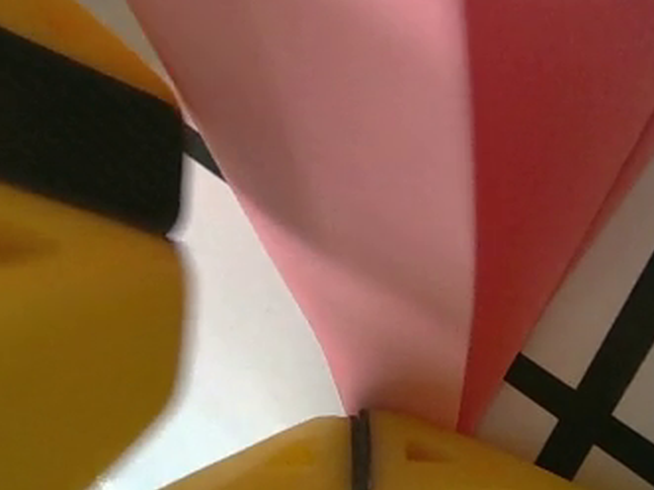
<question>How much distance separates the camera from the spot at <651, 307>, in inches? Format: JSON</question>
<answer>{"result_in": 2.8}</answer>
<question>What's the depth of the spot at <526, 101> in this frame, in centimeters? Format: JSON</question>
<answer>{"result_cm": 6.9}</answer>
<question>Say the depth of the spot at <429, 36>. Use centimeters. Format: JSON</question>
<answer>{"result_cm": 7.3}</answer>
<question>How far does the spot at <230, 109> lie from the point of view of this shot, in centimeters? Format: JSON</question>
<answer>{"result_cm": 9.3}</answer>
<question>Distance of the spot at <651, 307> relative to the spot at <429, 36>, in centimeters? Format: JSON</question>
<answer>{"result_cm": 3.2}</answer>
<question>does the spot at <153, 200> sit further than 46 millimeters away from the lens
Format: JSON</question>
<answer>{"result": true}</answer>
